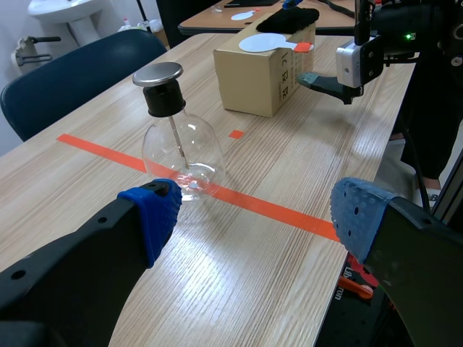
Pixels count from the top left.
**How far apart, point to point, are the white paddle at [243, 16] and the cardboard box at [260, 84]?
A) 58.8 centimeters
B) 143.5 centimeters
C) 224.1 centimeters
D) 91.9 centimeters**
A) 58.8 centimeters

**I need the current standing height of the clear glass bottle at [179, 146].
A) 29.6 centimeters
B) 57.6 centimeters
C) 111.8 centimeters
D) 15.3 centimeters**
D) 15.3 centimeters

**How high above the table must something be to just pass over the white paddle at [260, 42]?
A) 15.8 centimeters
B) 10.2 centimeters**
B) 10.2 centimeters

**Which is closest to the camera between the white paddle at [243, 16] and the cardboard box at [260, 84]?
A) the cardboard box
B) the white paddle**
A) the cardboard box

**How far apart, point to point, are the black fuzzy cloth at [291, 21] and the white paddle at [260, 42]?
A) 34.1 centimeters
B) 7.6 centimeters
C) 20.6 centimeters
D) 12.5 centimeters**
B) 7.6 centimeters

